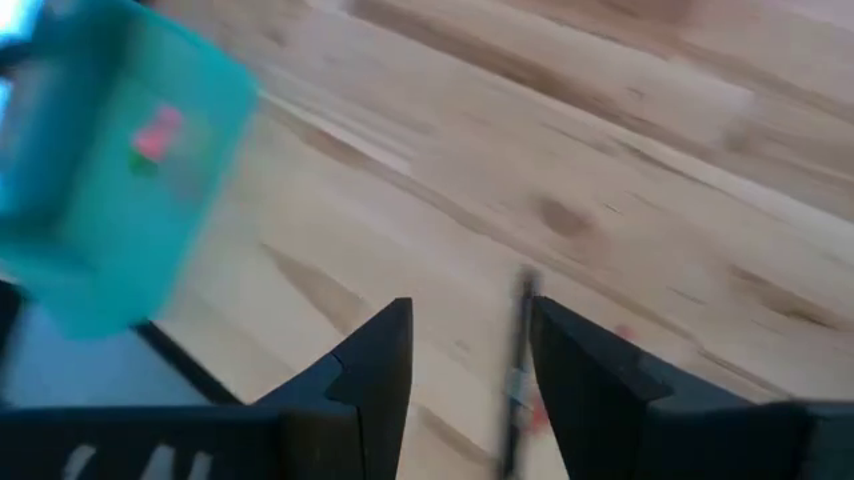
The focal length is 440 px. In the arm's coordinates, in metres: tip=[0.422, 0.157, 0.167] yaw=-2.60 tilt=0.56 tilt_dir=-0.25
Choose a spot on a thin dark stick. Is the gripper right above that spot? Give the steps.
Thin dark stick: at (514, 367)
Spot straight below the gripper: (564, 278)
Offset right in the image ≈ -0.030 m
Offset up in the image ≈ -0.056 m
Image right, in the arm's axes = (cos(yaw), sin(yaw)) = (cos(-2.60), sin(-2.60)) = (-0.857, -0.516)
Image up, in the arm's axes = (-sin(yaw), cos(yaw)) = (0.516, -0.857)
Move = offset right × image right + offset up × image up = -0.030 × (-0.857, -0.516) + (-0.056) × (0.516, -0.857) = (-0.003, 0.063) m
New position = tip + move = (0.422, 0.157) + (-0.003, 0.063) = (0.419, 0.220) m
Distance to move = √((-0.003)² + 0.063²) = 0.063 m
Lined up (within 0.02 m)? 0.063 ≥ 0.02, so no
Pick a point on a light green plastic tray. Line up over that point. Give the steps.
Light green plastic tray: at (114, 187)
Spot straight below the gripper: (564, 278)
Offset right in the image ≈ -0.413 m
Offset up in the image ≈ 0.078 m
Image right, in the arm's axes = (cos(yaw), sin(yaw)) = (cos(-2.60), sin(-2.60)) = (-0.857, -0.516)
Image up, in the arm's axes = (-sin(yaw), cos(yaw)) = (0.516, -0.857)
Move = offset right × image right + offset up × image up = -0.413 × (-0.857, -0.516) + 0.078 × (0.516, -0.857) = (0.394, 0.146) m
New position = tip + move = (0.422, 0.157) + (0.394, 0.146) = (0.816, 0.303) m
Distance to move = √(0.394² + 0.146²) = 0.420 m
Lined up already (within 0.02 m)? 0.420 ≥ 0.02, so no
